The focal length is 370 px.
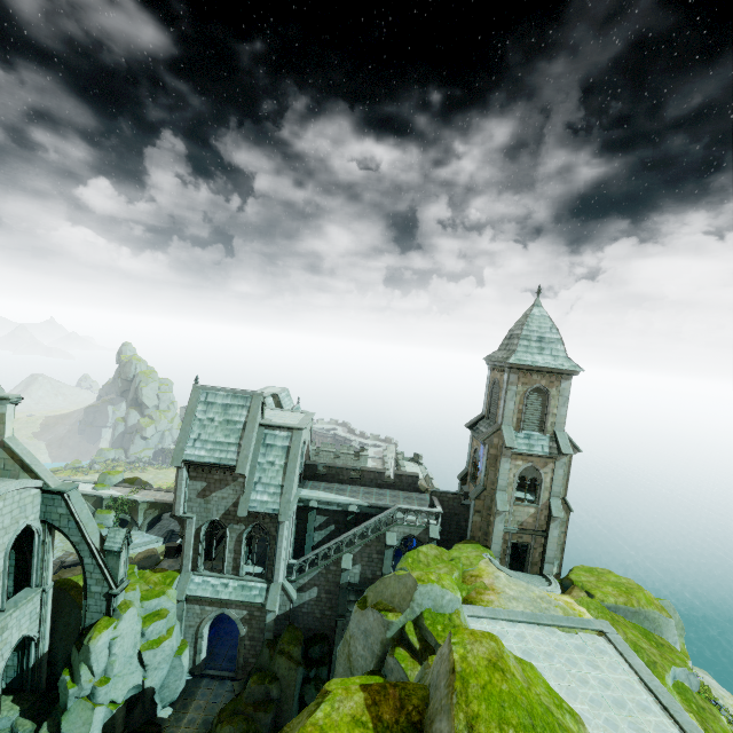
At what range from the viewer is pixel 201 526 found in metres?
27.8

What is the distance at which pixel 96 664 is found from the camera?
69.6ft

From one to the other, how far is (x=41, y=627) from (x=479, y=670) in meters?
28.5

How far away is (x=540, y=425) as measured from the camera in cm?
2841

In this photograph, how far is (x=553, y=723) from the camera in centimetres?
770

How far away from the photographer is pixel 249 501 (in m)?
27.5

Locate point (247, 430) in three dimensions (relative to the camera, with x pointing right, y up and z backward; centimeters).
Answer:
(-904, -485, -2795)

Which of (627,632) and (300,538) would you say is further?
(300,538)

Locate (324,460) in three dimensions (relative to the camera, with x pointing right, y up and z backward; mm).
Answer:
(-6010, -13583, -52688)

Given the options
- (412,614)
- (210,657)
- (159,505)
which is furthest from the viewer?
(159,505)

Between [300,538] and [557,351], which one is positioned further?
[300,538]

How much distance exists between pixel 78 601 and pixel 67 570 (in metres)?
28.8

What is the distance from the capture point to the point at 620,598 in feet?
75.6

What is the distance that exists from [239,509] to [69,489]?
10456 millimetres

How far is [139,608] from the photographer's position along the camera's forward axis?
939 inches

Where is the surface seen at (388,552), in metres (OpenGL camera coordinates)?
(1.71, -14.29, -28.14)

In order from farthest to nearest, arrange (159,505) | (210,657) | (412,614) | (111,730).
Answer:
1. (159,505)
2. (210,657)
3. (111,730)
4. (412,614)

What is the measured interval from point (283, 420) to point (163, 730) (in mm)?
21169

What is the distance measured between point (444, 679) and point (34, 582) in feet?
88.5

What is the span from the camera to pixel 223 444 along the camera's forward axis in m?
27.6

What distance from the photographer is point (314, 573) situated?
28.7 m

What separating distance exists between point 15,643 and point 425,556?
2473 cm

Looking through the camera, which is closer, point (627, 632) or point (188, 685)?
point (627, 632)
